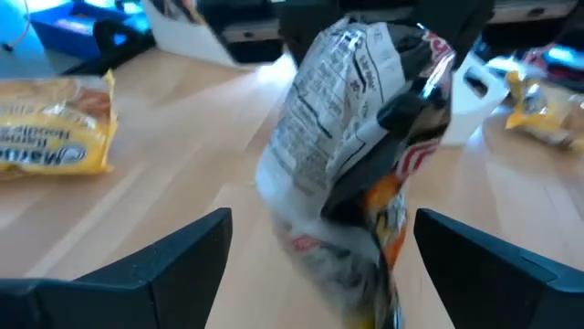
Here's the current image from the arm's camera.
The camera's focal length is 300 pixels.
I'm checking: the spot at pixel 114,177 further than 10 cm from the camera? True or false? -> true
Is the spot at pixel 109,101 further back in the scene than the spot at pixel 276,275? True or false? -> true
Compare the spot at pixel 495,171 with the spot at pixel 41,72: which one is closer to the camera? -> the spot at pixel 495,171
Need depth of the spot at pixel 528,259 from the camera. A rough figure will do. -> 7 cm
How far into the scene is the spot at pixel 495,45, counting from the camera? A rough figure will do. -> 16 cm
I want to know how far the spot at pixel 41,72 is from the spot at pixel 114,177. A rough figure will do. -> 228 cm
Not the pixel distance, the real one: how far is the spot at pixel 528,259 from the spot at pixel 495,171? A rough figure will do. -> 35 cm
